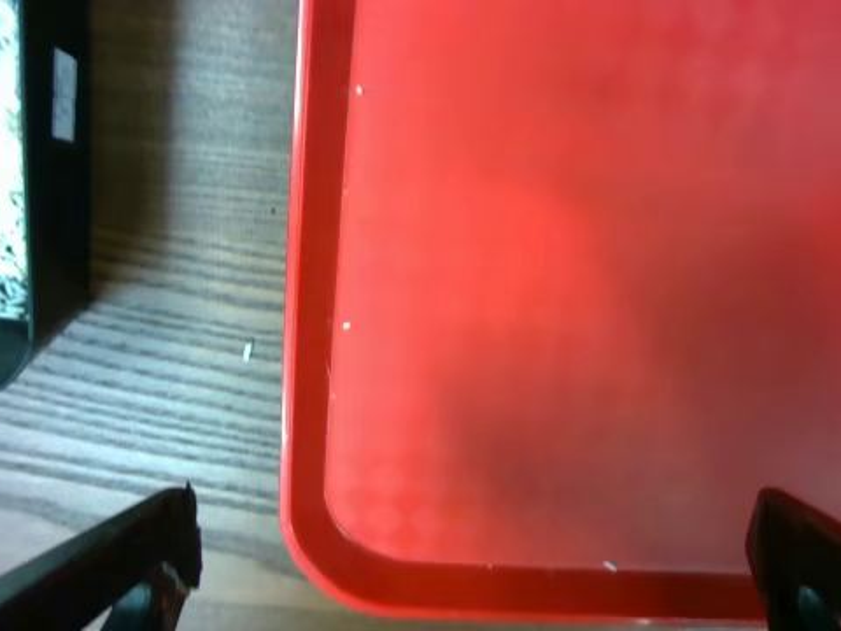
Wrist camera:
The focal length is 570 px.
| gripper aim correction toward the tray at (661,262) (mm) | right by 66; up by 1 |
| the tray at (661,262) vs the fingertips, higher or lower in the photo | higher |
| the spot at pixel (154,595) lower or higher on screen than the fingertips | lower |
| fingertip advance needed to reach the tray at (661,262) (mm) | 119 |
